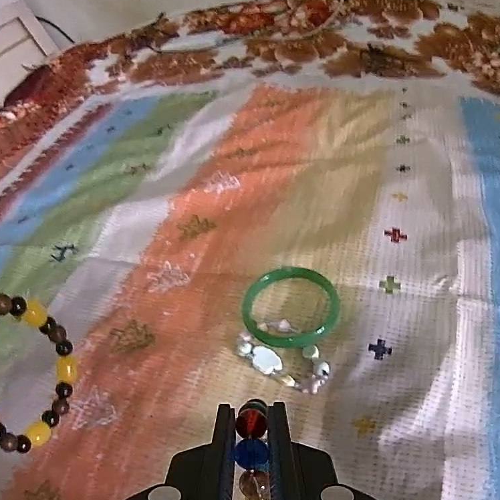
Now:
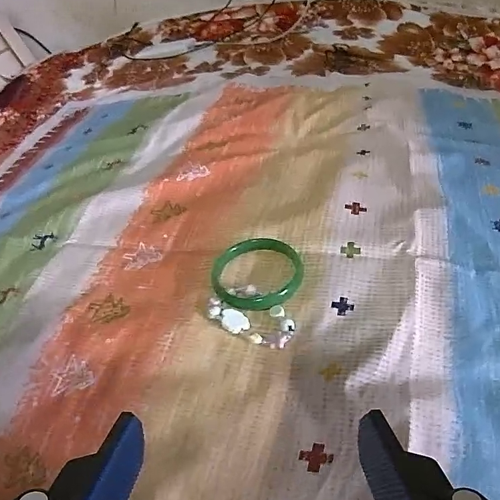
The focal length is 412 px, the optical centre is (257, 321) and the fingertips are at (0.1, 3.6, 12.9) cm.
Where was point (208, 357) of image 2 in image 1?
[238, 400]
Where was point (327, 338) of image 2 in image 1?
[363, 385]
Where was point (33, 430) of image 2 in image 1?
[52, 465]
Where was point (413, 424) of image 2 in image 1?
[446, 485]
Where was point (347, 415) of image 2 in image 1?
[380, 472]
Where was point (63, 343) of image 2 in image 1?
[83, 372]
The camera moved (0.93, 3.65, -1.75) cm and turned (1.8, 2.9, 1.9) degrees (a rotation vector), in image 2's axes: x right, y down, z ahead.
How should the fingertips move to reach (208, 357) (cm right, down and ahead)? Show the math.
In image 1: (238, 400)
Lens distortion: small
Without the rotation = (238, 400) rotated by (-1.8, -2.9, -1.9) degrees = (220, 415)
Parallax in y = 415 - 357 = 58 px
Pixels from centre = 415 - 321 = 94 px
Depth = (focal length × move down - pixels from centre × move ahead) / parallax = (412 × 3.65 - 94 × (-1.75)) / 58 = (1503.8 - (-164.5)) / 58 = 1668.3 / 58 = 28.8 cm
Right of the camera = (x - centre x) × depth / focal length = (208 - 257) × 28.8 / 412 = -3.4 cm
Down from the camera = (y - centre y) × depth / focal length = (357 - 321) × 28.8 / 412 = 2.5 cm
From the fingertips = (right, down, depth) - fingertips = (-3.4, 2.5, 28.8) - (0.1, 3.6, 12.9) = (-3.5, -1.1, 15.9) cm
Between the fingers? no
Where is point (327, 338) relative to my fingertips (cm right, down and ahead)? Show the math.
In image 1: (363, 385)
Lens distortion: small
Without the rotation = (363, 385) rotated by (-1.8, -2.9, -1.9) degrees = (344, 394)
Parallax in y = 394 - 338 = 56 px
Pixels from centre = 394 - 321 = 73 px
Depth = (focal length × move down - pixels from centre × move ahead) / parallax = (412 × 3.65 - 73 × (-1.75)) / 56 = (1503.8 - (-127.75)) / 56 = 1631.55 / 56 = 29.1 cm
Right of the camera = (x - centre x) × depth / focal length = (327 - 257) × 29.1 / 412 = 4.9 cm
Down from the camera = (y - centre y) × depth / focal length = (338 - 321) × 29.1 / 412 = 1.2 cm
From the fingertips = (right, down, depth) - fingertips = (4.9, 1.2, 29.1) - (0.1, 3.6, 12.9) = (4.8, -2.4, 16.2) cm
Between the fingers? no
